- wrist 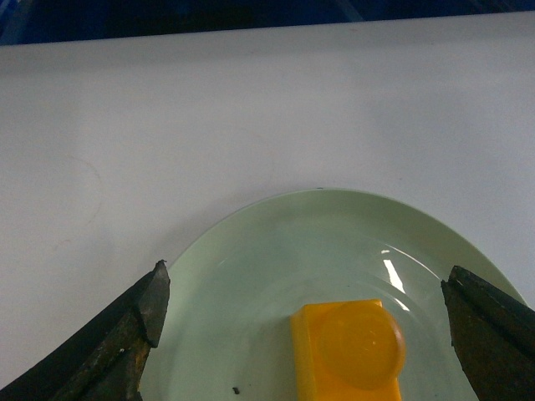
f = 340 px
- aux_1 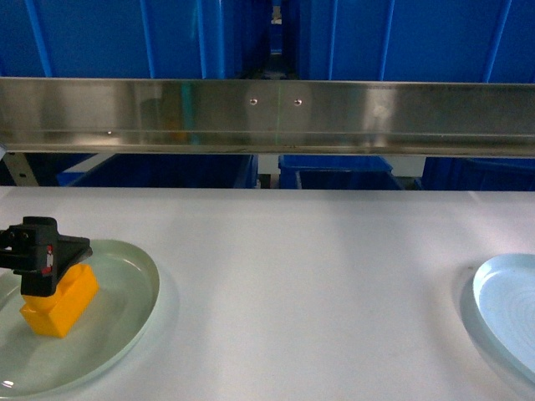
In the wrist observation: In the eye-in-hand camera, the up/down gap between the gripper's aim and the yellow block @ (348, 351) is 0.9 in down.
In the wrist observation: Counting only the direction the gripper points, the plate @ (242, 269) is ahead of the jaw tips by 2.1 in.
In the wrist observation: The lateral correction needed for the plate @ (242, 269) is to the left.
